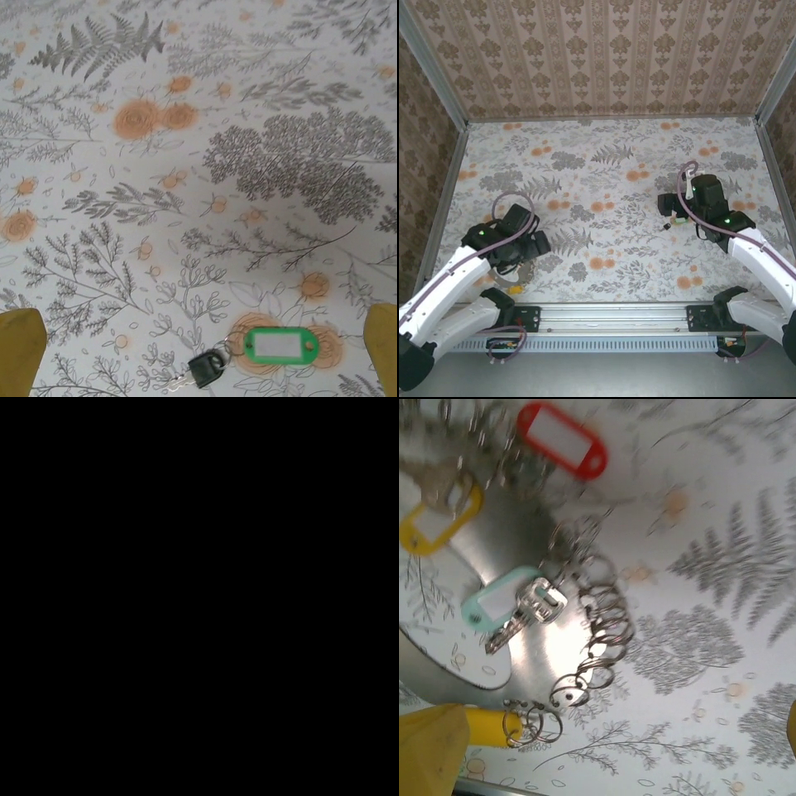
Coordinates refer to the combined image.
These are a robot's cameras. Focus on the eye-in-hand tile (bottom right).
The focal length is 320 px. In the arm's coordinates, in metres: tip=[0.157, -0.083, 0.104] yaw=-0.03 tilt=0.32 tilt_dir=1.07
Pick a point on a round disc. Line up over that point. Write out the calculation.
Round disc: at (428, 606)
Going straight down, the gripper lands at: (600, 631)
Offset right in the picture: about -0.094 m
Offset up in the picture: about 0.018 m
Picture right, in the arm's axes = (cos(yaw), sin(yaw)) = (cos(-0.03), sin(-0.03)) = (1.000, -0.030)
Picture up, in the arm's axes = (-sin(yaw), cos(yaw)) = (0.030, 1.000)
Move = offset right * picture right + offset up * picture up = -0.094 * (1.000, -0.030) + 0.018 * (0.030, 1.000) = (-0.093, 0.021) m
Target = tip + move = (0.157, -0.083) + (-0.093, 0.021) = (0.064, -0.062) m
Distance to move = sqrt((-0.093)^2 + 0.021^2) = 0.095 m
Lined up to begin with (within 0.02 m)? 0.095 >= 0.02, so no
